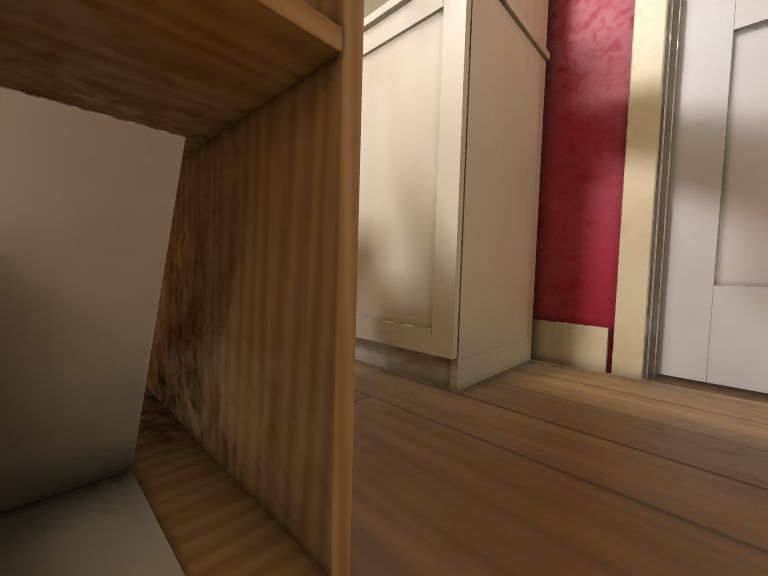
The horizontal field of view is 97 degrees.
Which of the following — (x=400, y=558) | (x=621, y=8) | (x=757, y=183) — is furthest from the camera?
(x=621, y=8)

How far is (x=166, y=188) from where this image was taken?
20.3cm

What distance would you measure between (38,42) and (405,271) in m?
0.662

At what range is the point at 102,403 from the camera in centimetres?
25.6

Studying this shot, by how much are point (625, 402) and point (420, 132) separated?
70.9 cm

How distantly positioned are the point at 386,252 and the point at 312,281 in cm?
62.8

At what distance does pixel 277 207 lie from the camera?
0.250m

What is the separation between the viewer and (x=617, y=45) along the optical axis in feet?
2.870

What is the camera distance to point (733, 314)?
0.784 metres

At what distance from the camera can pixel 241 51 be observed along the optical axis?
0.199 metres

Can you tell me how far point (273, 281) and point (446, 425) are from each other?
0.425 metres

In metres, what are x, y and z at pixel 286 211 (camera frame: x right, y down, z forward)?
(-0.069, -0.054, 0.242)

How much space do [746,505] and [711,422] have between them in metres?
0.281

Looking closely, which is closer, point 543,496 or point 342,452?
point 342,452

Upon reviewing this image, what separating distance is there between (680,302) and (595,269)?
20.0cm

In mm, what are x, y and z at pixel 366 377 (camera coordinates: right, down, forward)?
(-41, 209, 801)

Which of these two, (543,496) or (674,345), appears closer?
(543,496)

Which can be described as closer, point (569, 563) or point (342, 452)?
point (342, 452)

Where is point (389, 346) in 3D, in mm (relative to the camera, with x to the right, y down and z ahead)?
(14, 149, 873)

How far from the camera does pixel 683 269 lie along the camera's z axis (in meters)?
0.842

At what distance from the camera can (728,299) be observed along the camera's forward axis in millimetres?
789

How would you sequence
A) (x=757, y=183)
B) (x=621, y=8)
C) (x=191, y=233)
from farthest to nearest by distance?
(x=621, y=8)
(x=757, y=183)
(x=191, y=233)

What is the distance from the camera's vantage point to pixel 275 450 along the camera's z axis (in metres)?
0.258
